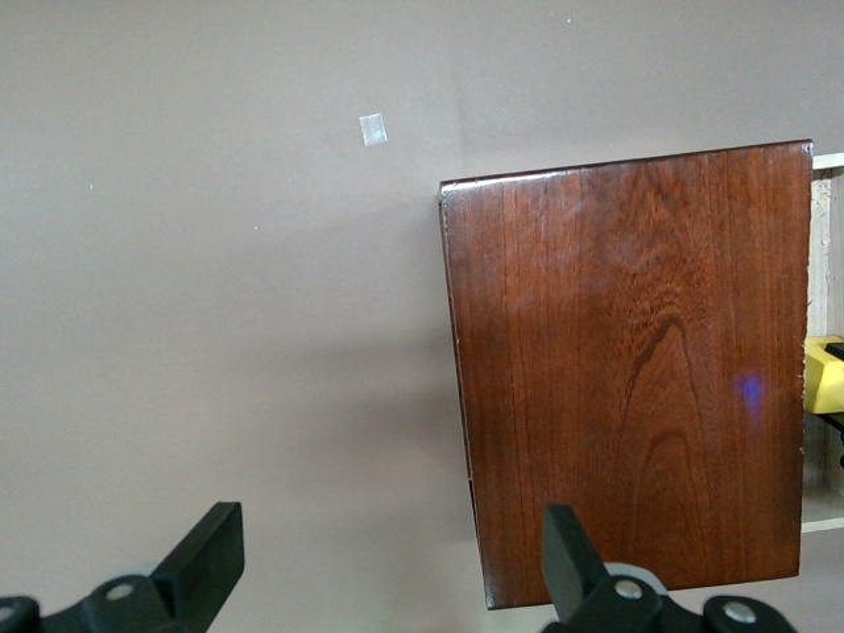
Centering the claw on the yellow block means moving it 33.5 centimeters to the right and 0.1 centimeters up.
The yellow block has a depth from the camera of 41.3 centimeters.
